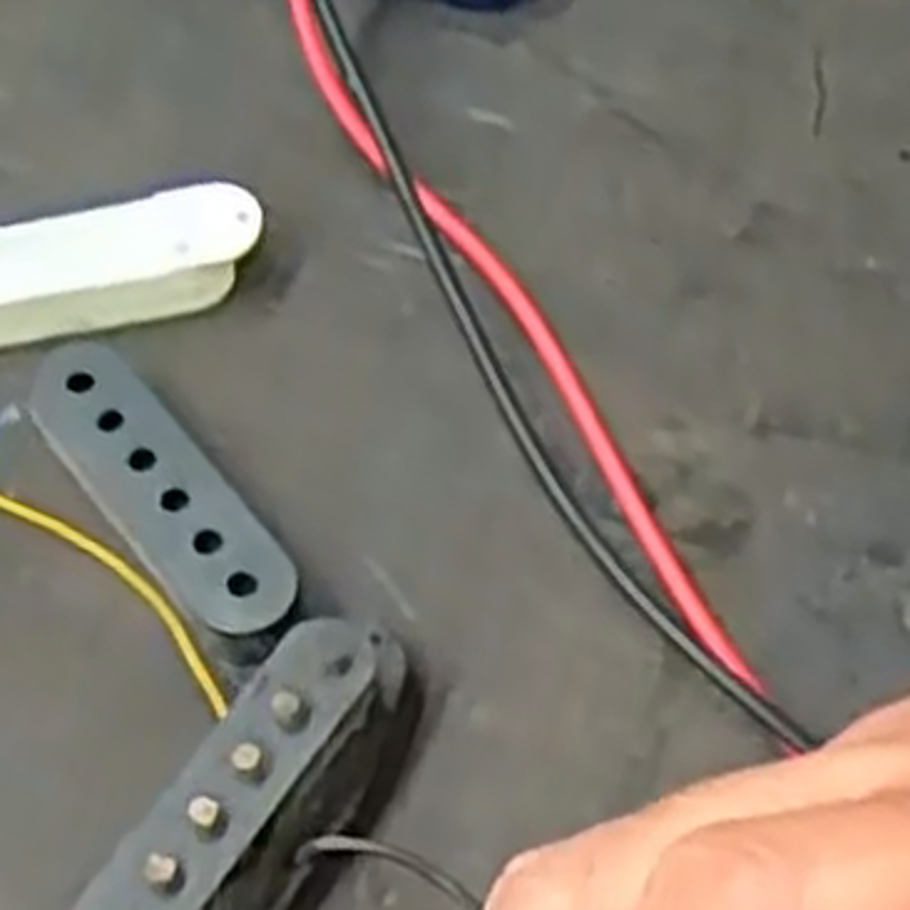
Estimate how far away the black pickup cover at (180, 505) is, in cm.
31.8
